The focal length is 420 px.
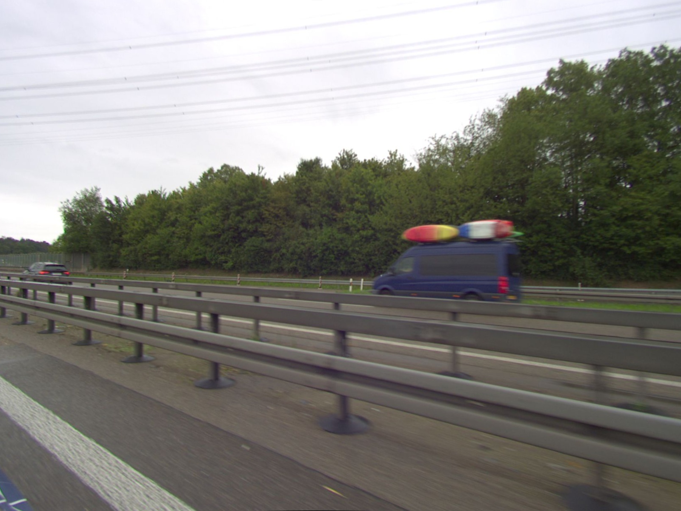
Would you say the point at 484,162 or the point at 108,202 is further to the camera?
the point at 108,202

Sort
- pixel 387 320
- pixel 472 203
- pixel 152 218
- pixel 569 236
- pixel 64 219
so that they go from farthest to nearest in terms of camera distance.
pixel 64 219, pixel 152 218, pixel 472 203, pixel 569 236, pixel 387 320

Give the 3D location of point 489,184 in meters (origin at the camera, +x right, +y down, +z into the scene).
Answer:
(12.46, -5.79, 36.39)

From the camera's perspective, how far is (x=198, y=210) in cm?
5640

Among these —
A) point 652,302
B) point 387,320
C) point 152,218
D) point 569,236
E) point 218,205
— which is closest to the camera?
point 387,320

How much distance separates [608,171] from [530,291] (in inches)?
856

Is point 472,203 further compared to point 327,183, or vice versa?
point 327,183

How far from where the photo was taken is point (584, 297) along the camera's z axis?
13.3 m

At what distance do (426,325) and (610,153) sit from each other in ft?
90.2

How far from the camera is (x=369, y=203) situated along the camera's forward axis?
44451 mm

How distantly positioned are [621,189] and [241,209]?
36836 mm

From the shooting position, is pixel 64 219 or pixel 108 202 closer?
pixel 108 202

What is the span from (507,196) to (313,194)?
64.4 ft

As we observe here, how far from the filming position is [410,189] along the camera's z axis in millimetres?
42182

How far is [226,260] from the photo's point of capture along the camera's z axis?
163ft

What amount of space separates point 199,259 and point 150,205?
72.7ft

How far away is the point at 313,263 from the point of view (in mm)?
44243

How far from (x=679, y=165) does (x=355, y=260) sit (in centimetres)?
2485

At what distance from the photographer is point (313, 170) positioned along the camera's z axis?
175 feet

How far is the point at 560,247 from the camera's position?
546 inches

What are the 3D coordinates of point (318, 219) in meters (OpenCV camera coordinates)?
(-2.36, -3.65, 44.69)

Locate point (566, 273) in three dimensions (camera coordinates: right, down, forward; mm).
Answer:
(7012, 544, 13584)

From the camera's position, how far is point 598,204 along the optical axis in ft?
103
